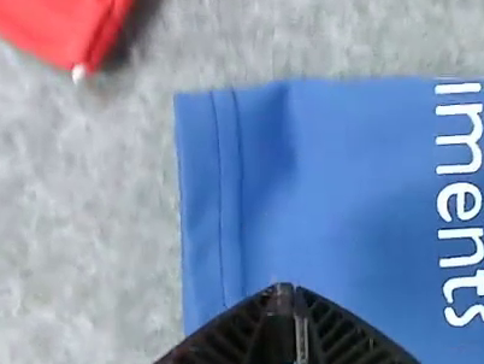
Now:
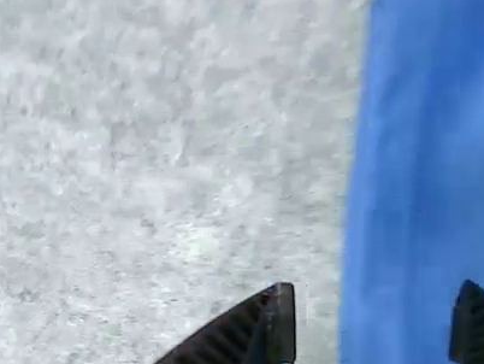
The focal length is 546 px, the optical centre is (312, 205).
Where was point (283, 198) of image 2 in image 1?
[122, 333]
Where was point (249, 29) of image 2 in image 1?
[72, 177]
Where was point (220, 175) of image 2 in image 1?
[60, 318]
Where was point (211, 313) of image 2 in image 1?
out of view
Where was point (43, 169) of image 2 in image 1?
out of view
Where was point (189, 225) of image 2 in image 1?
out of view
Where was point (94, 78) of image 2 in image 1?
out of view
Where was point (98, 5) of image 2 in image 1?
out of view
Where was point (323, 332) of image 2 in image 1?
out of view
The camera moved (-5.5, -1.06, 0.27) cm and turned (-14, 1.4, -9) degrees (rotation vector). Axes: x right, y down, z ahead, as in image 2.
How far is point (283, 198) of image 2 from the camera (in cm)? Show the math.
Match in image 1: (122, 333)
Lens distortion: small
Corrected for the turn = (122, 333) rotated by (14, -1.4, 9) degrees = (104, 167)
Disparity in x = 104 - 283 = -179 px
Pixels from centre = 104 - 312 = -208 px
Depth = (focal length · move right - pixels from centre · move ahead) / disparity = (546 · (-5.5) - (-208) · 0.27) / (-179) = (-3003 - (-56.16)) / (-179) = -2946.84 / (-179) = 16.5 cm
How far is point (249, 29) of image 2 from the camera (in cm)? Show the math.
Match in image 1: (72, 177)
Lens distortion: small
Corrected for the turn = (72, 177) rotated by (14, -1.4, 9) degrees = (61, -4)
Disparity in x = 61 - 249 = -188 px
Pixels from centre = 61 - 312 = -251 px
Depth = (focal length · move right - pixels from centre · move ahead) / disparity = (546 · (-5.5) - (-251) · 0.27) / (-188) = (-3003 - (-67.77)) / (-188) = -2935.23 / (-188) = 15.6 cm
